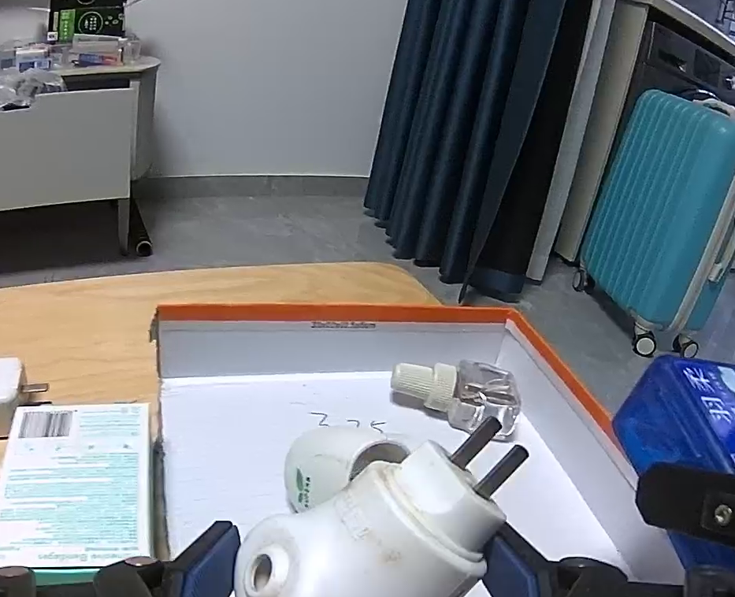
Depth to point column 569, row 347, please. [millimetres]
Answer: 1267
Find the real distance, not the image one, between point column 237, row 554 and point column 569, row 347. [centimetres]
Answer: 124.6
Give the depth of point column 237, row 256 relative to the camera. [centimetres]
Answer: 135.5
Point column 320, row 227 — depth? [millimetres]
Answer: 1595
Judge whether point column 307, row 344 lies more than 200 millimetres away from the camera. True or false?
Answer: true
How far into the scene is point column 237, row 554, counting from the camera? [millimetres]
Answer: 121
